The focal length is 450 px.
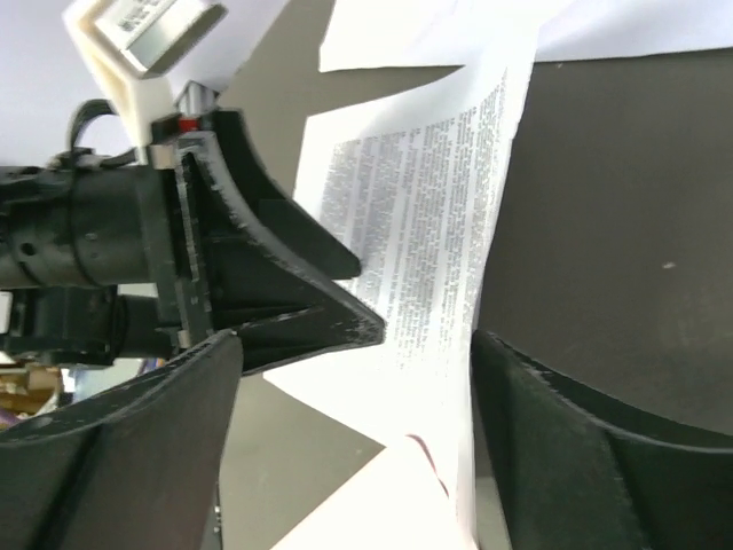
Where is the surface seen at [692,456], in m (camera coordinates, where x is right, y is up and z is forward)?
(0.036, -0.020, 0.049)

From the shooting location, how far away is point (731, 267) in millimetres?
152

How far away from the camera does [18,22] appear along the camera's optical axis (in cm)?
46.0

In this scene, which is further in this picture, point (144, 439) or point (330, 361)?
point (330, 361)

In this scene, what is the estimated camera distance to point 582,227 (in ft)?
0.624

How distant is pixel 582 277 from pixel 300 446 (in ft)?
0.718

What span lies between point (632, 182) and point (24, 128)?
71.1 cm

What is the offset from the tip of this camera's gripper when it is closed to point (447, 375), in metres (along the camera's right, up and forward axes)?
(0.045, -0.029, 0.081)

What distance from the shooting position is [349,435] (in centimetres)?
27.8

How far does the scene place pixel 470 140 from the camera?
0.237 metres

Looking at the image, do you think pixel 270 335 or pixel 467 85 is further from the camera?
pixel 467 85

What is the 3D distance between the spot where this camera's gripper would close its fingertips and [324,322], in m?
0.058

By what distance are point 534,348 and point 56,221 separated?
0.212m

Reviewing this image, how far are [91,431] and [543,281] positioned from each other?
18.0cm

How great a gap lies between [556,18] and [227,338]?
0.208 metres

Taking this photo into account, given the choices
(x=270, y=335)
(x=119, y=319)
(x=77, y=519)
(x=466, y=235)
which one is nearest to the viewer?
(x=77, y=519)

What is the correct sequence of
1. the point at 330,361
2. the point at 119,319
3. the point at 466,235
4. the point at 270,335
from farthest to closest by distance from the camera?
1. the point at 119,319
2. the point at 330,361
3. the point at 466,235
4. the point at 270,335

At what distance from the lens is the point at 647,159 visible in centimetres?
17.5

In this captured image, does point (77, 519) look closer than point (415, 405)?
Yes

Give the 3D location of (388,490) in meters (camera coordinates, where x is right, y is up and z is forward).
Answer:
(0.013, -0.118, 0.249)

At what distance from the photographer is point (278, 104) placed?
1.315ft

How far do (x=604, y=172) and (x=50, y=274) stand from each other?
9.55 inches

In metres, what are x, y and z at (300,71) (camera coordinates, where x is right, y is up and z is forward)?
(-0.056, 0.177, 0.380)

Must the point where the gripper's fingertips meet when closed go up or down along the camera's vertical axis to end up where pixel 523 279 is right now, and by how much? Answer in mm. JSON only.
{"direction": "up", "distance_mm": 20}

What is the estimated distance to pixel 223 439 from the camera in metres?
0.127

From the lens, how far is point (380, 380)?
0.867ft

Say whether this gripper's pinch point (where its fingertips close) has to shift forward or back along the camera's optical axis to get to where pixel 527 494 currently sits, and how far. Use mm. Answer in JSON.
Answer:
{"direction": "back", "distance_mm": 52}
